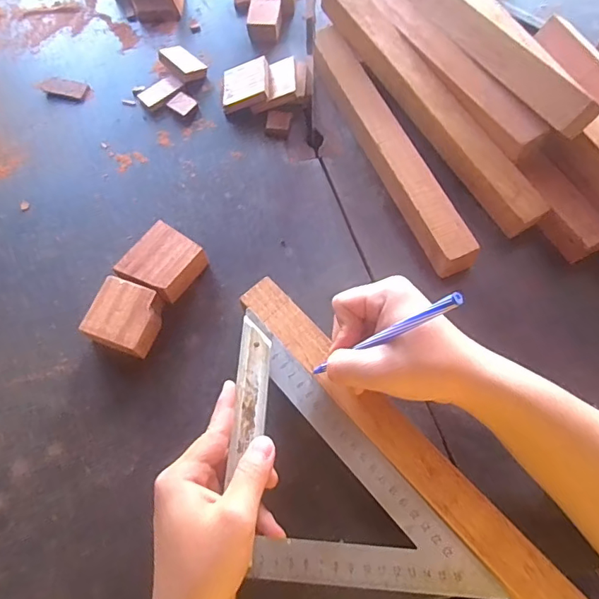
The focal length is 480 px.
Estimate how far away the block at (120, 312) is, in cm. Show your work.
Edges: (93, 300), (159, 333)
Real size ≈ 6.5 cm
Size in pixels = sqrt((159 - 93)^2 + (333 - 300)^2) = 74 px
Depth = focal length * real size / size in pixels = 480 * 6.5 / 74 = 42.2 cm
